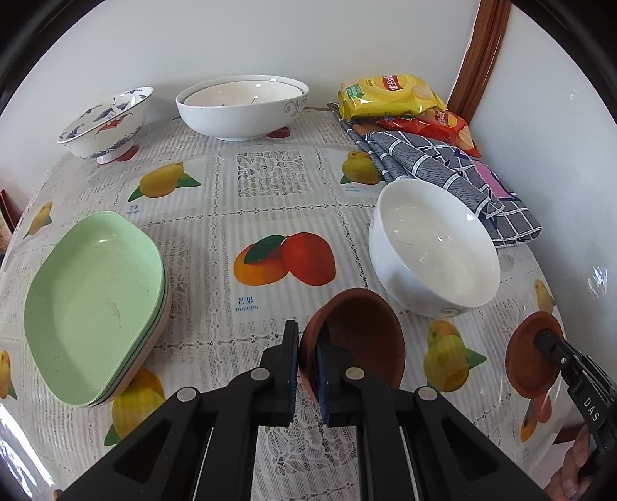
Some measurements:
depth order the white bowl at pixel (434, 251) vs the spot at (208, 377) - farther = the white bowl at pixel (434, 251)
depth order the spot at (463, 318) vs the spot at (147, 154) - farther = the spot at (147, 154)
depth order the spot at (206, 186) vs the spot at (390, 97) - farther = the spot at (390, 97)
